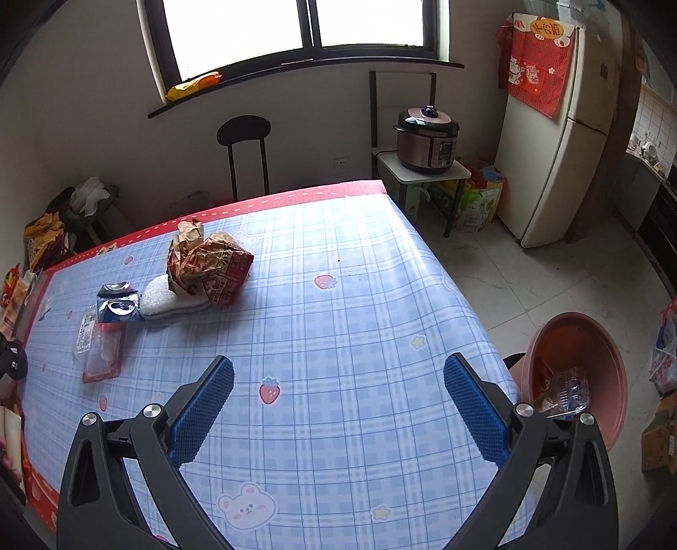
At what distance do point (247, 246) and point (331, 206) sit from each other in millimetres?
160

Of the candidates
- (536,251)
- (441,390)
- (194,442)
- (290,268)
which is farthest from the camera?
(536,251)

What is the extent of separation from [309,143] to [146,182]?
2.889 ft

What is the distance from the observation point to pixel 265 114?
0.98 meters

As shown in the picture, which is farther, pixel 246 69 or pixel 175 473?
pixel 246 69

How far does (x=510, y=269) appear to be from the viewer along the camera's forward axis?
1200mm

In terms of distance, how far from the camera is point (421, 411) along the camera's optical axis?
227 mm

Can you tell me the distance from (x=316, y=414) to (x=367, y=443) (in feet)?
0.20

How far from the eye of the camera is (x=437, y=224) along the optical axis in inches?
56.79

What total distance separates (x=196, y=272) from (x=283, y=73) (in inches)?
41.38

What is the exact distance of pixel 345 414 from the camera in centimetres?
24.0

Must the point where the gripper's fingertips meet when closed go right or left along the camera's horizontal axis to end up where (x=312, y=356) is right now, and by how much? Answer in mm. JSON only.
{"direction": "left", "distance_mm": 29}

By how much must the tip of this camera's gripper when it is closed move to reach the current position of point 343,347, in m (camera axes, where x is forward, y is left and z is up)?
(0.158, -0.006, -0.037)

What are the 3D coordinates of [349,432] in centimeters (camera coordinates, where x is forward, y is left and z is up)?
(22.8, -1.2, -15.0)

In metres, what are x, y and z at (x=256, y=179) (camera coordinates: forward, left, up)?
(1.229, 0.419, 0.529)

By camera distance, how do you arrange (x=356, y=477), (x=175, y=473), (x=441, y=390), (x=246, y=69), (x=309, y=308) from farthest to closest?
1. (x=246, y=69)
2. (x=309, y=308)
3. (x=441, y=390)
4. (x=356, y=477)
5. (x=175, y=473)

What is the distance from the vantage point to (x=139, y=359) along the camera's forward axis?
291 mm

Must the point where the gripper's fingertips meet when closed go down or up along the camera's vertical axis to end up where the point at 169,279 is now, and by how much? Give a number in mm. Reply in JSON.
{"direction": "up", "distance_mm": 40}

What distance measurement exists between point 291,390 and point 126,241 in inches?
22.14

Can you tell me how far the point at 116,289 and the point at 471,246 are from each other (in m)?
1.52

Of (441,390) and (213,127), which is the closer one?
(441,390)

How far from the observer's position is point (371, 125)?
1152mm

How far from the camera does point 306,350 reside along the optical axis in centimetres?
28.8

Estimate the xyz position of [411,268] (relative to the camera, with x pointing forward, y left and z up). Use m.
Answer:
(0.325, -0.096, 0.016)

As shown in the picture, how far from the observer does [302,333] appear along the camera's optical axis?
11.93 inches

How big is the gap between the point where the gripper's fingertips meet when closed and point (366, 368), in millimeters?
154

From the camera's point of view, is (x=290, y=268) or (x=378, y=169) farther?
(x=378, y=169)
